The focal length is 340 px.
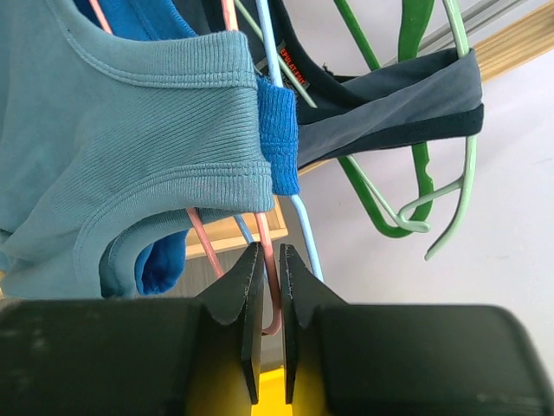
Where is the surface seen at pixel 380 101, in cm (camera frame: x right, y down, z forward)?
(6.7, -6.9, 22.1)

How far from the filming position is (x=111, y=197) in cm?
15.6

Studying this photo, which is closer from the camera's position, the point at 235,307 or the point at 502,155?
the point at 235,307

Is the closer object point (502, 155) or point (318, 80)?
point (318, 80)

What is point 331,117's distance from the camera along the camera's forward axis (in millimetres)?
238

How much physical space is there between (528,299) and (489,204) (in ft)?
0.50

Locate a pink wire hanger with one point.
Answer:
[204, 238]

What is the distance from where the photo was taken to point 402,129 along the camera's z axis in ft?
0.77

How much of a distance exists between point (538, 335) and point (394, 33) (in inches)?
21.08

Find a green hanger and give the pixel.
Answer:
(419, 173)

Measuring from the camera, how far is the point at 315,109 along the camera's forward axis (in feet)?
0.85

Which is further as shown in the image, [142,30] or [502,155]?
[502,155]

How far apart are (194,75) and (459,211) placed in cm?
21.6

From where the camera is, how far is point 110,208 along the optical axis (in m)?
0.16

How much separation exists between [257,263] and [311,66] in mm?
185

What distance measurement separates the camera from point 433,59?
0.725 feet

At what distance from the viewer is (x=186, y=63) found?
0.397 ft

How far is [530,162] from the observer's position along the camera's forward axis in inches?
20.10

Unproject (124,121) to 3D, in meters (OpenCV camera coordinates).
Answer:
(-0.066, -0.037, 0.143)
